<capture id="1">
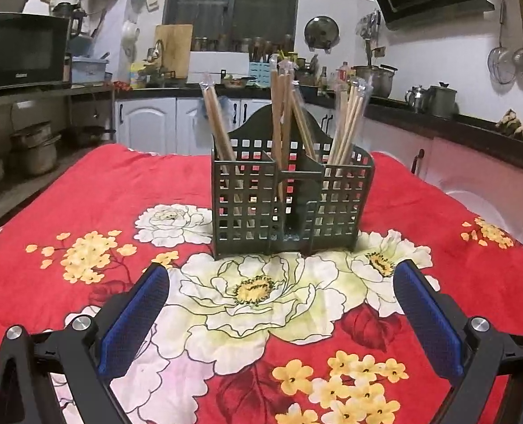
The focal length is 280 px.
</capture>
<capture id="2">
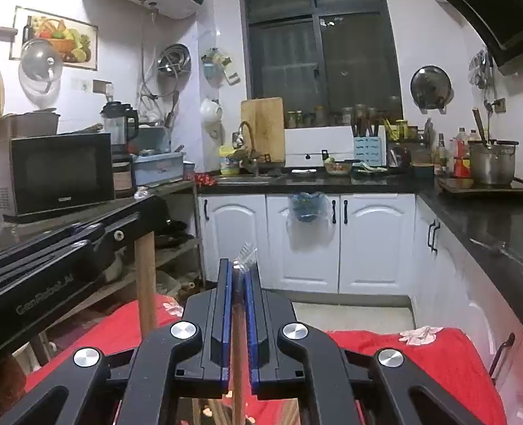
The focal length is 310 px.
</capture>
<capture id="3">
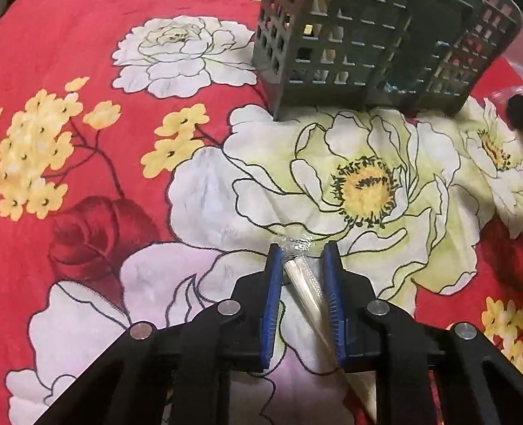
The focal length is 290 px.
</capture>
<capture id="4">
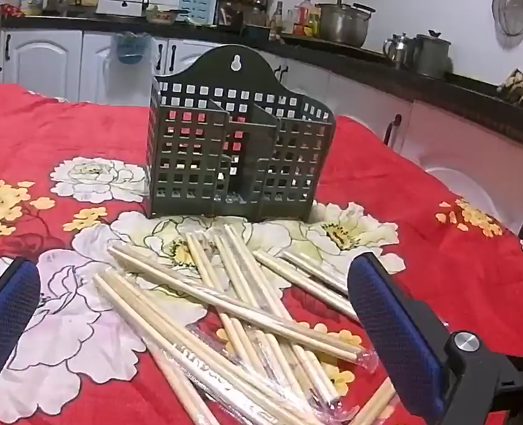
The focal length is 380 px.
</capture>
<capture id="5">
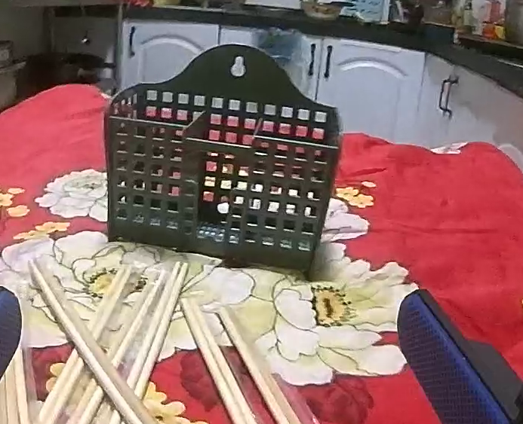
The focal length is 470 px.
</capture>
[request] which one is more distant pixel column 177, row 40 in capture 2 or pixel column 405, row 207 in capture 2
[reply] pixel column 177, row 40 in capture 2
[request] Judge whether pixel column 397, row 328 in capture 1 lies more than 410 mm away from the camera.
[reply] no
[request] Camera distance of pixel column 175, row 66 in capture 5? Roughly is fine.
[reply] 1824 mm
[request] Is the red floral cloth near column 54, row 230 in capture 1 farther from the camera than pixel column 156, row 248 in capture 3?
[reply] yes
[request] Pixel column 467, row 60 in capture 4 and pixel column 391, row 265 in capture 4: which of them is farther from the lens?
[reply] pixel column 467, row 60 in capture 4
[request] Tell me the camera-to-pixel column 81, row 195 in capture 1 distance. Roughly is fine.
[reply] 389 mm
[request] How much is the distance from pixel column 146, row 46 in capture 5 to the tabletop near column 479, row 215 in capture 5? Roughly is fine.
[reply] 1668 mm
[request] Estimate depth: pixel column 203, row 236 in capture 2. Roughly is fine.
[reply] 1910 mm
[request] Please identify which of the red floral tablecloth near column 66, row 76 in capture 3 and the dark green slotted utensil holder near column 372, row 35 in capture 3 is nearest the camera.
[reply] the dark green slotted utensil holder
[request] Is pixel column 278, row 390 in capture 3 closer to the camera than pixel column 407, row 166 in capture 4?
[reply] yes
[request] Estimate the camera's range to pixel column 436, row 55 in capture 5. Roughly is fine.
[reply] 1486 mm
